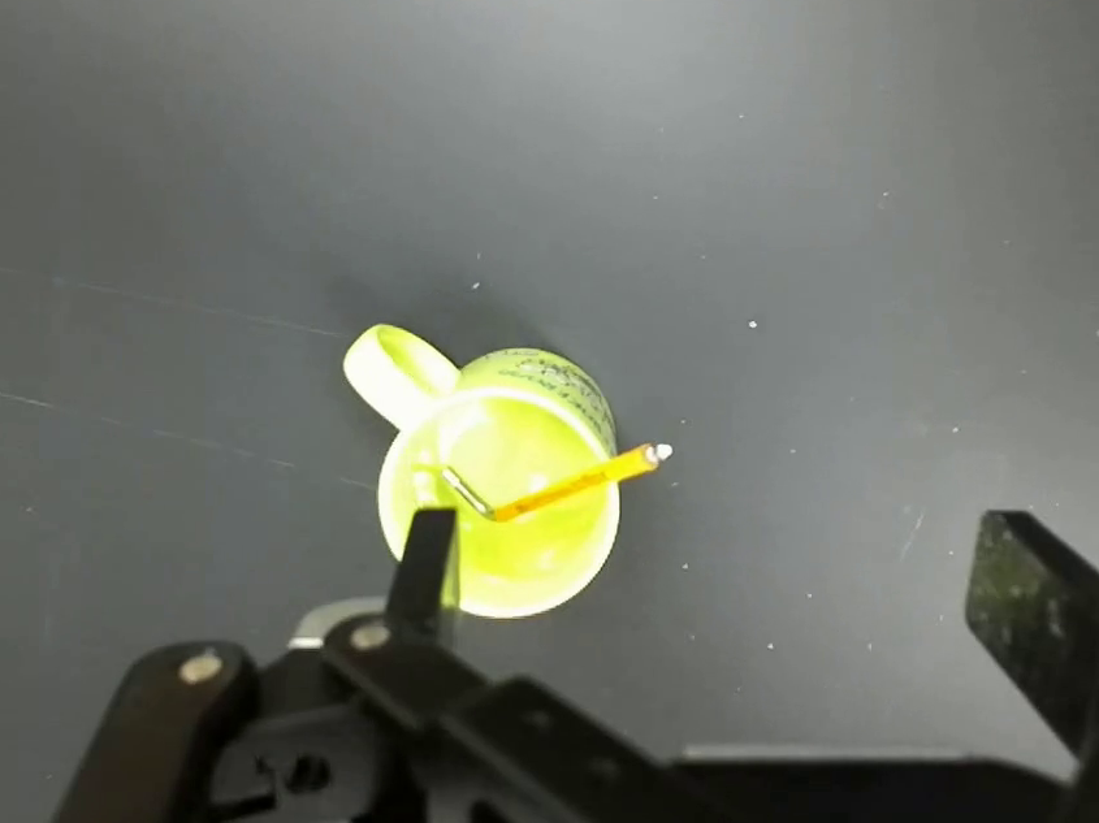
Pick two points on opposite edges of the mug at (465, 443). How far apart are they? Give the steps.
Physical span ≈ 12.2 cm
Endpoints: (351, 347), (605, 560)
Span in the image = √((605 - 351)² + (560 - 347)²) = 331 px
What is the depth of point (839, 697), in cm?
45.2
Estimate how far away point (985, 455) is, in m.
0.420
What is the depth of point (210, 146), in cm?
40.9
